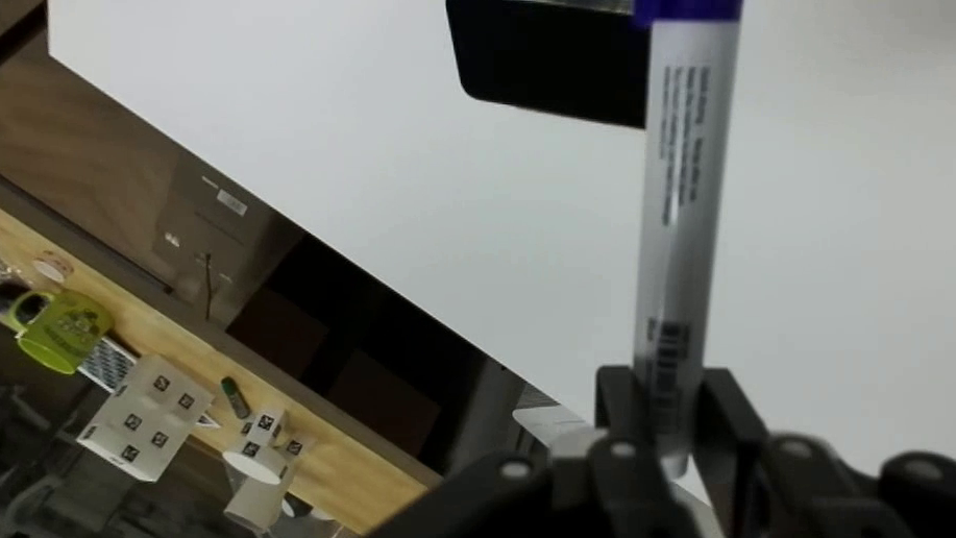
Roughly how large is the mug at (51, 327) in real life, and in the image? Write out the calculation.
Physical size ≈ 11.2 cm
Edges: (30, 355), (79, 294)
Size in the image = sqrt((79 - 30)^2 + (355 - 294)^2) = 78 px
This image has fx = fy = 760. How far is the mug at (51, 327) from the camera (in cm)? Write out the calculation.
Distance = focal length * physical size / size in the image = 760 * 11.2 / 78 = 109.1 cm
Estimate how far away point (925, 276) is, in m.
0.46
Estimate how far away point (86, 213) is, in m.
2.66
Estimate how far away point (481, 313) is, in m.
0.68
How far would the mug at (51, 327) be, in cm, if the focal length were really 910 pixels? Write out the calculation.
Distance = focal length * physical size / size in the image = 910 * 11.2 / 78 = 130.7 cm
